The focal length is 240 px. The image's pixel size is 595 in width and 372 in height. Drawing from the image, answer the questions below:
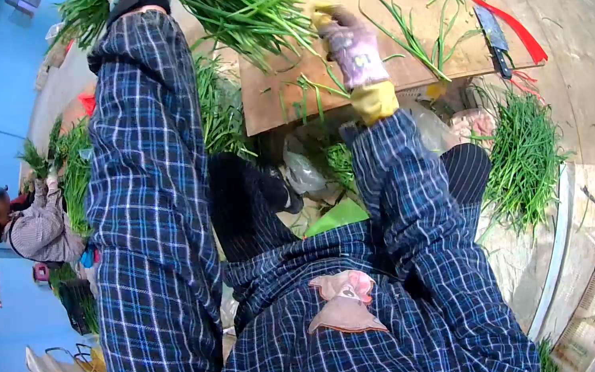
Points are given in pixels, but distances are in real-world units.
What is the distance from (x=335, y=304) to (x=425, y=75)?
521 millimetres

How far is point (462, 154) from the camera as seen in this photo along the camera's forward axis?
381 mm

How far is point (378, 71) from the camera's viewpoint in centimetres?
26.9

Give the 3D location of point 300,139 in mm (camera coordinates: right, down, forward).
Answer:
(11, -167, 863)

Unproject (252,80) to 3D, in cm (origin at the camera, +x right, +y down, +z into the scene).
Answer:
(-12.6, -28.7, 61.4)

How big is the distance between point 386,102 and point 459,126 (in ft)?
2.23

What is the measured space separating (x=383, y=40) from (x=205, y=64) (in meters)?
0.56

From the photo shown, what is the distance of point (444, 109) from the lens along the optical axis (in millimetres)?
782

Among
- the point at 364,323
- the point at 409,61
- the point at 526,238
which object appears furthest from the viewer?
the point at 526,238

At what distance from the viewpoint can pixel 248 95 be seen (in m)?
0.62

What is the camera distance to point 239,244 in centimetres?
49.4

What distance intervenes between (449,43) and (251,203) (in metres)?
0.63

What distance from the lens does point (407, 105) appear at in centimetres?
68.0

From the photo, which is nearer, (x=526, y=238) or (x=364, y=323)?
(x=364, y=323)

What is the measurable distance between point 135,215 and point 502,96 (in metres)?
1.18

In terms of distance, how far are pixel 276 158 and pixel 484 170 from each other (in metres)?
0.75

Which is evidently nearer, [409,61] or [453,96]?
[409,61]

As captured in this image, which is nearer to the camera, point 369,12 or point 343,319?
point 343,319

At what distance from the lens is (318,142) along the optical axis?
838 mm

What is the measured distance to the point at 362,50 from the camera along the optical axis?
260 mm

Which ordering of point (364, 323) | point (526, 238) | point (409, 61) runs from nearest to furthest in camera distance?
point (364, 323) < point (409, 61) < point (526, 238)

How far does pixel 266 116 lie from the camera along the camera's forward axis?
594mm

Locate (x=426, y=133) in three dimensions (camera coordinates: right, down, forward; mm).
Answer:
(415, -166, 695)
